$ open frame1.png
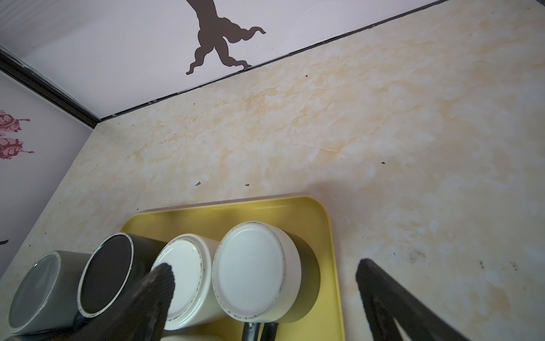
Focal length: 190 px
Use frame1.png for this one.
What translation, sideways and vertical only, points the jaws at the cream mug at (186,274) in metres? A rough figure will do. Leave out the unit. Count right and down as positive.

-0.08, +0.10

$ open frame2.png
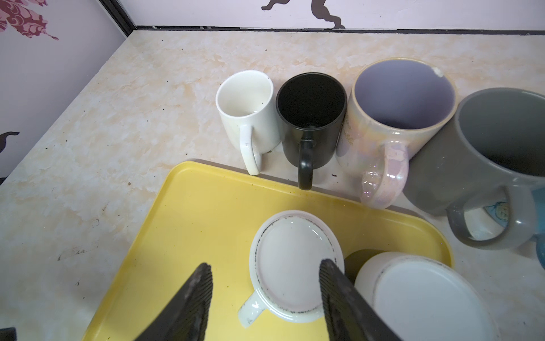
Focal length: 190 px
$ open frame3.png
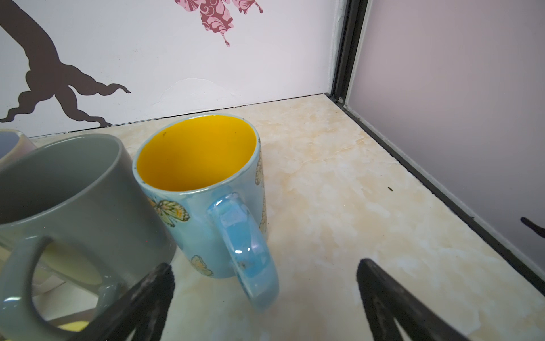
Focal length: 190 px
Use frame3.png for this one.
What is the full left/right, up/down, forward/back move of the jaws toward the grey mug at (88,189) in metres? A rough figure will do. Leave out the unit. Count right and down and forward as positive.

-0.10, -0.02, +0.03

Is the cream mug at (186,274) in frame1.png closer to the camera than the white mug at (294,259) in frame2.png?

No.

